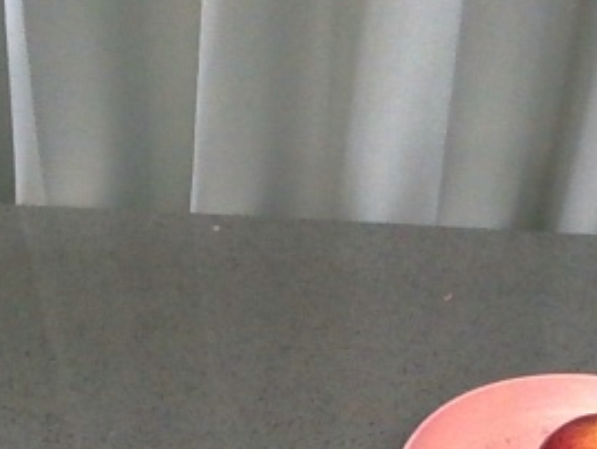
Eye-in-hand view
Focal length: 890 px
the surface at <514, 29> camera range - 68cm
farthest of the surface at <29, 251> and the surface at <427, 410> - the surface at <29, 251>
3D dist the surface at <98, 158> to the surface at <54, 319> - 19cm
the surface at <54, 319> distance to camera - 60cm
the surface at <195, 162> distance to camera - 73cm
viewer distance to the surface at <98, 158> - 75cm
